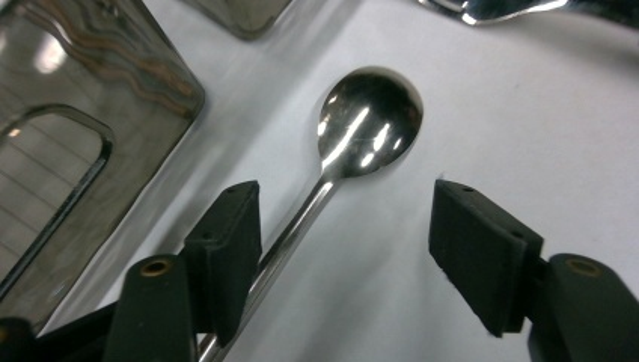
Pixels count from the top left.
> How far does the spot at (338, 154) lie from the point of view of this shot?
0.127m
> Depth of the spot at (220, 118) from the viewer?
0.132m
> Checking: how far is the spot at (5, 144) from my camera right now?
0.067m
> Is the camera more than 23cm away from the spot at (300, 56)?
Nope
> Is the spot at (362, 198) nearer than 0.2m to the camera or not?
Yep
